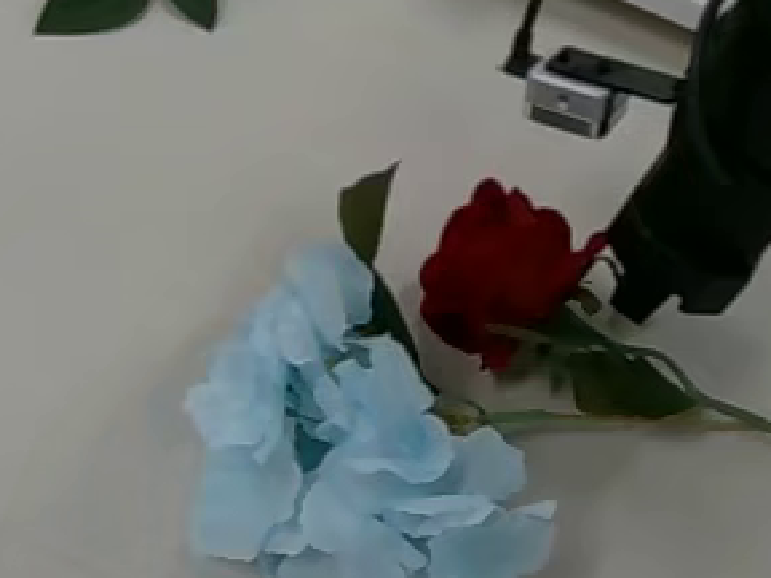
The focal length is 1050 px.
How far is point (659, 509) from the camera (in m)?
0.47
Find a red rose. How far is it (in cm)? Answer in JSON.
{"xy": [499, 255], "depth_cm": 47.4}
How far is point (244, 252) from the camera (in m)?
0.52
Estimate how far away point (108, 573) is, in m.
0.40
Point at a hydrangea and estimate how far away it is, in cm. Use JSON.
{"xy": [317, 450], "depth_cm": 40.3}
